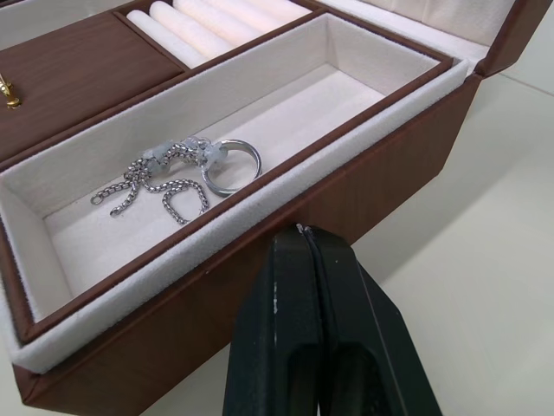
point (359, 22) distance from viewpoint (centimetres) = 15.2
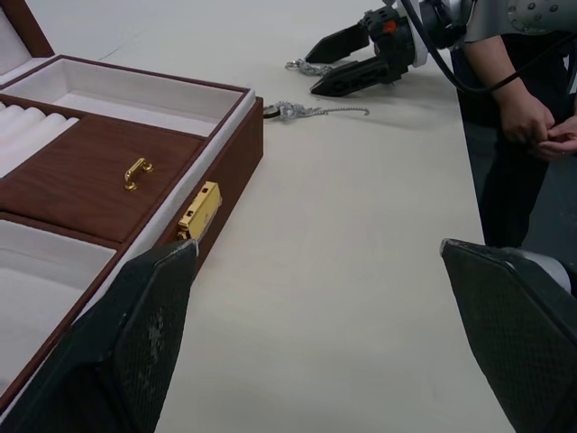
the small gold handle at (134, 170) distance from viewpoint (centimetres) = 17.2
